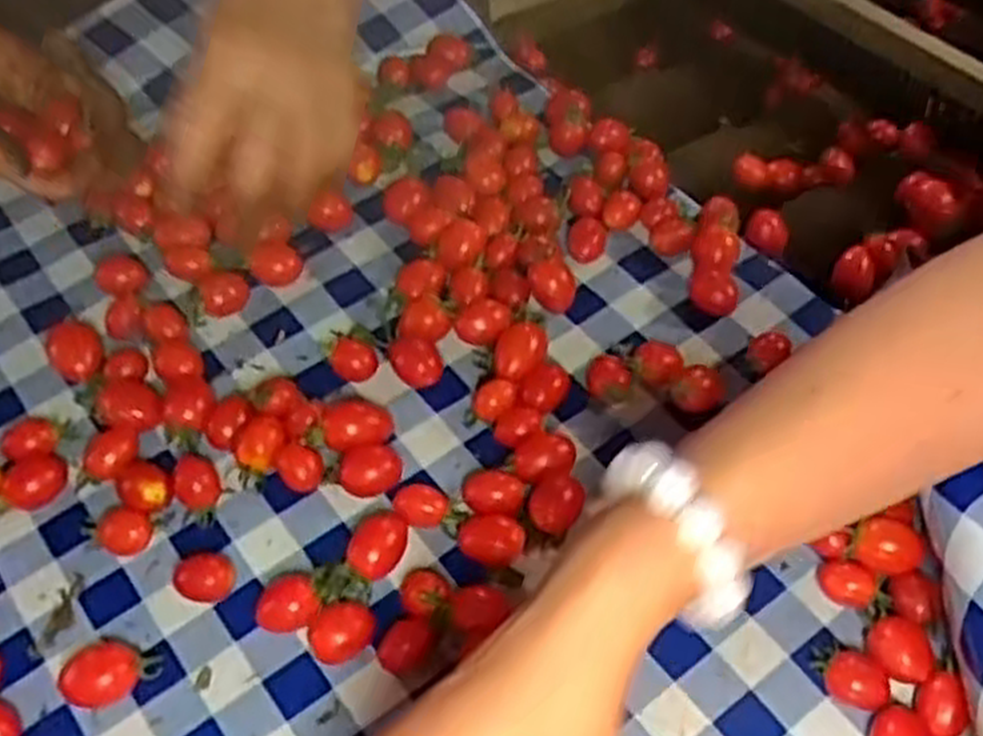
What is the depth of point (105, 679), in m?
0.436
